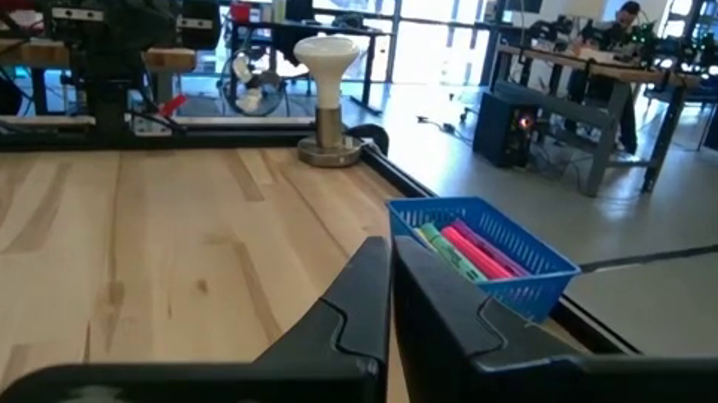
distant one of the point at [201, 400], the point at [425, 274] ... The point at [425, 274].
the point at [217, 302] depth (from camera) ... 0.4 m.
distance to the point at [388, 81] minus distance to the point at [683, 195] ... 1.6 m.
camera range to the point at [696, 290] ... 2.2 m.
